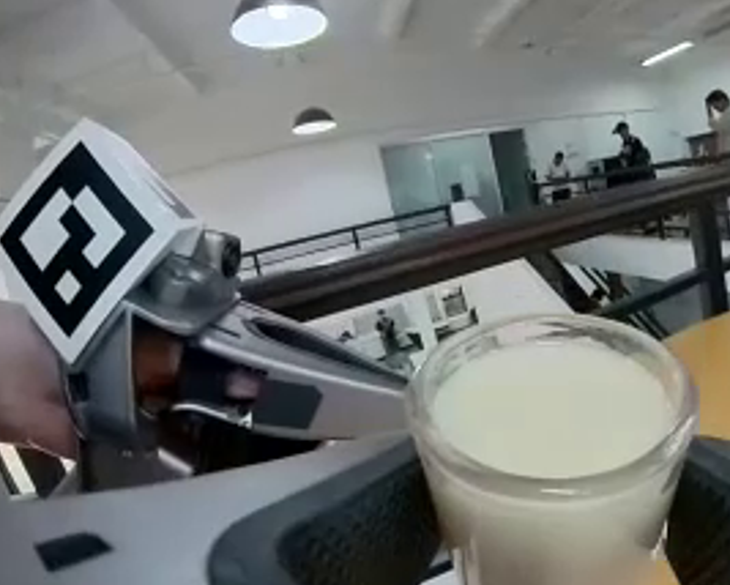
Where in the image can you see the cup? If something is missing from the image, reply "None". column 548, row 482
